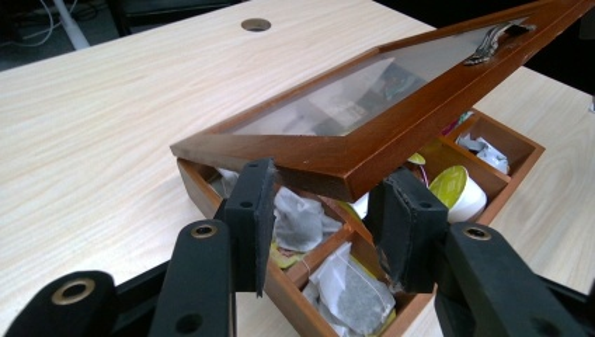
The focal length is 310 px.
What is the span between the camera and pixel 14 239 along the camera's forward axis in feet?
0.788

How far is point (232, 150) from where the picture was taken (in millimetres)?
152

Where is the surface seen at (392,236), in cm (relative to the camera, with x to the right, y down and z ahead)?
(2.5, 1.8, 8.1)

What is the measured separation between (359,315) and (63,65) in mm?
461

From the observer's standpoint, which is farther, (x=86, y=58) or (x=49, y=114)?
(x=86, y=58)

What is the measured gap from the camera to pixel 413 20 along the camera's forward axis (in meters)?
0.550

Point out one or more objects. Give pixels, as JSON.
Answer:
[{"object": "small dull metal handle", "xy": [500, 37]}]

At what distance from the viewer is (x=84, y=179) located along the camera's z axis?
11.09 inches

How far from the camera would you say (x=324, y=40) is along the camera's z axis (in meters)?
0.482

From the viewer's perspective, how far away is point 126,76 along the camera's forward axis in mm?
387

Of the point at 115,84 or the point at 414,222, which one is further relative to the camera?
the point at 115,84

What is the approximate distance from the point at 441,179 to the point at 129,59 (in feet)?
1.359

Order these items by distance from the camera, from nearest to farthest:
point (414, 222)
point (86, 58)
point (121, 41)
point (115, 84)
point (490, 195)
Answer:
1. point (414, 222)
2. point (490, 195)
3. point (115, 84)
4. point (86, 58)
5. point (121, 41)

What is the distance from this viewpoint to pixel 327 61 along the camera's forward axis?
44.2 centimetres

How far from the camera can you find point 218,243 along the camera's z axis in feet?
0.212

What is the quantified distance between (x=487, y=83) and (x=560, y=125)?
36.2 cm

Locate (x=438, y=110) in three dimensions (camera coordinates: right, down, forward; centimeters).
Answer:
(4.3, -1.8, 9.4)

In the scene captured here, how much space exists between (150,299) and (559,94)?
544 millimetres
